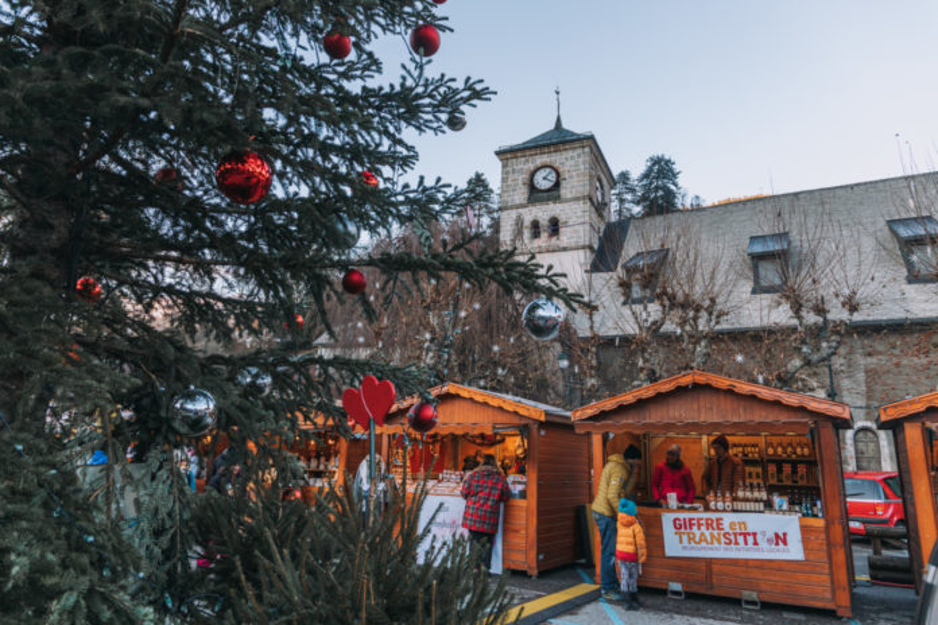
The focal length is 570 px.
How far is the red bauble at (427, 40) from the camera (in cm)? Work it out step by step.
Edges: (425, 23), (425, 57)
Physical size ≈ 23.0 cm
Size in pixels = 57 − 23 = 34 px
Distance = focal length × physical size / size in pixels = 570 × 23.0 / 34 = 385.6 cm
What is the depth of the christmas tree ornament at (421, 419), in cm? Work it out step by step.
Edges: (422, 400), (422, 433)
Physical size ≈ 30.9 cm
Size in pixels = 433 − 400 = 33 px
Distance = focal length × physical size / size in pixels = 570 × 30.9 / 33 = 533.7 cm
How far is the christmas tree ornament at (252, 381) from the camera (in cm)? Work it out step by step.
Edges: (239, 372), (272, 389)
Physical size ≈ 24.6 cm
Size in pixels = √((272 − 239)² + (389 − 372)²) = 37 px
Distance = focal length × physical size / size in pixels = 570 × 24.6 / 37 = 379.0 cm
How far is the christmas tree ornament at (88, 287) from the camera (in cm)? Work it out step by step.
Edges: (75, 288), (102, 288)
Physical size ≈ 20.4 cm
Size in pixels = 102 − 75 = 27 px
Distance = focal length × physical size / size in pixels = 570 × 20.4 / 27 = 430.7 cm
